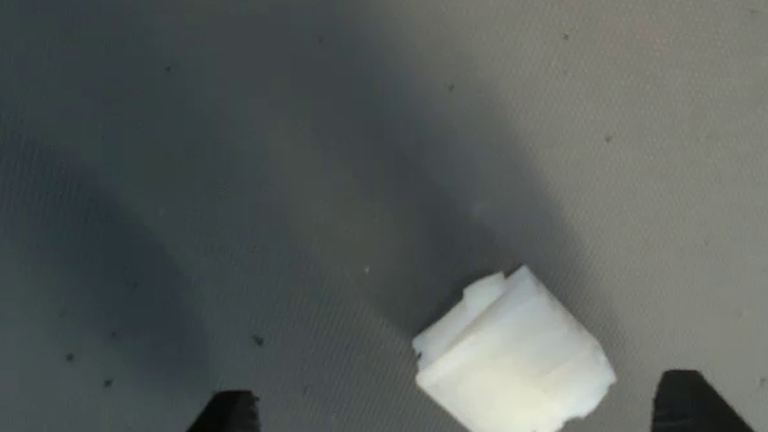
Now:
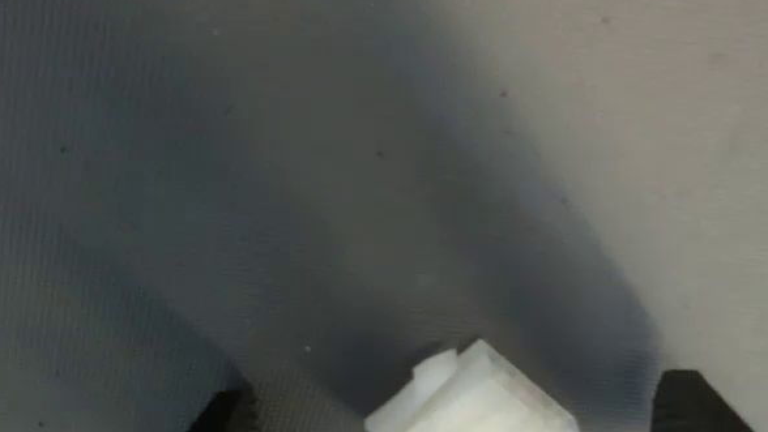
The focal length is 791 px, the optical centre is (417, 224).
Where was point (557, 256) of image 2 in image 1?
[597, 191]
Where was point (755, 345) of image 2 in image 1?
[764, 281]
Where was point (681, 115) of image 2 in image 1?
[717, 64]
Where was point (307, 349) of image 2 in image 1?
[366, 270]
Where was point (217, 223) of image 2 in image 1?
[296, 146]
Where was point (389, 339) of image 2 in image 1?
[440, 264]
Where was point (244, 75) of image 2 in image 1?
[336, 6]
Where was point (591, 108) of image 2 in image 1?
[640, 54]
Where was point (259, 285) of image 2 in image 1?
[328, 207]
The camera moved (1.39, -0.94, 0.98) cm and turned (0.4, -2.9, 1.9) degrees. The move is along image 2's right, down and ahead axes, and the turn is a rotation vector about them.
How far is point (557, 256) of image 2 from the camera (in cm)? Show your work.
Match in image 1: (597, 191)
Lens distortion: small
Without the rotation = (597, 191) rotated by (-0.4, 2.9, -1.9) degrees = (638, 189)
Disparity in x = 638 − 557 = 81 px
Pixels from centre = 638 − 417 = 221 px
Depth = (focal length × move right − pixels from centre × move ahead) / disparity = (791 × 1.39 − 221 × 0.98) / 81 = (1099.49 − 216.58) / 81 = 882.91 / 81 = 10.9 cm
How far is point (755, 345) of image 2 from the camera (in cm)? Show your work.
Match in image 1: (764, 281)
Lens distortion: small
Without the rotation = (764, 281) rotated by (-0.4, 2.9, -1.9) degrees = (815, 275)
Disparity in y = 275 − 345 = -70 px
Pixels from centre = 275 − 224 = 51 px
Depth = (focal length × move down − pixels from centre × move ahead) / disparity = (791 × (-0.94) − 51 × 0.98) / (-70) = (-743.54 − 49.98) / (-70) = -793.52 / (-70) = 11.3 cm
